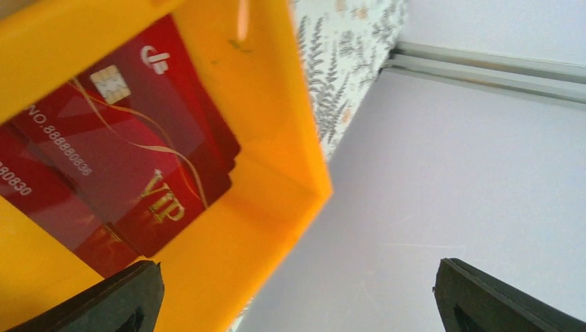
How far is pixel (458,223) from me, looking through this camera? about 31.0 cm
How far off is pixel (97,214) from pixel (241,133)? about 6.6 cm
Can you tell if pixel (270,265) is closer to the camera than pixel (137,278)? no
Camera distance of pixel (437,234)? about 31.5 cm
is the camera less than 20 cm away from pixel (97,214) yes
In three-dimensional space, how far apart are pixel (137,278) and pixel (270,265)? about 6.2 cm
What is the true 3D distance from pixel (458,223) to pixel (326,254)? about 14.8 cm
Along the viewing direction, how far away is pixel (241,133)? about 13.8 cm
